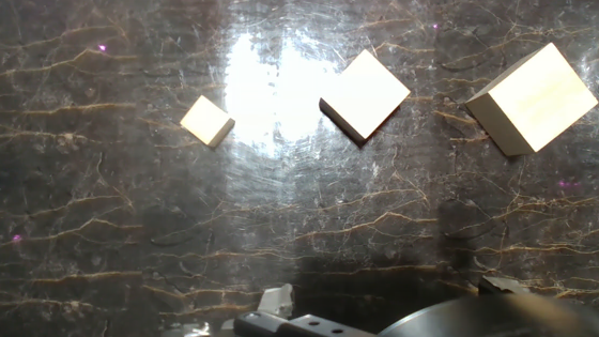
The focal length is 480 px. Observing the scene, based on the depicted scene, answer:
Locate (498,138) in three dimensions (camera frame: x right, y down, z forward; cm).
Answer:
(16.7, -2.5, 40.8)

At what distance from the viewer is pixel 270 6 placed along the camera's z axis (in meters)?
0.424

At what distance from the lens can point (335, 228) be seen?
423 millimetres

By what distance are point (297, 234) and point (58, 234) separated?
0.210 m

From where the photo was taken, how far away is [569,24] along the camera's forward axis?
42.2 centimetres

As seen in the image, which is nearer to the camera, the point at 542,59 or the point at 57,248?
the point at 542,59

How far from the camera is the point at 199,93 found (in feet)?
1.391

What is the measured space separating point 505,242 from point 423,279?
3.09 inches

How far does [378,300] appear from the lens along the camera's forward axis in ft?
1.383

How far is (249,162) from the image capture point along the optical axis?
42.4 cm

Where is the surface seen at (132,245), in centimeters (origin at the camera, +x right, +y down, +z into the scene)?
(-14.7, 6.8, 42.5)

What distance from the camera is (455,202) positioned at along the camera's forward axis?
422 millimetres

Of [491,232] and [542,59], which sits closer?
[542,59]

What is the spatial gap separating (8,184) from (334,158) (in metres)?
0.287

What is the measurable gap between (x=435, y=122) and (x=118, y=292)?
0.315m

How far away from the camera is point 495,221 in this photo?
42.2cm

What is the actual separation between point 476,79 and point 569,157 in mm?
105

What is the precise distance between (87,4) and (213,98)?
13.5cm

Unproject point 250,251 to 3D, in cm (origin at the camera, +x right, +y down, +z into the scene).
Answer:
(-4.3, 7.3, 42.3)

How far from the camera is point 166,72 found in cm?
42.4

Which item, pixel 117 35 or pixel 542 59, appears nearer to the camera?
pixel 542 59
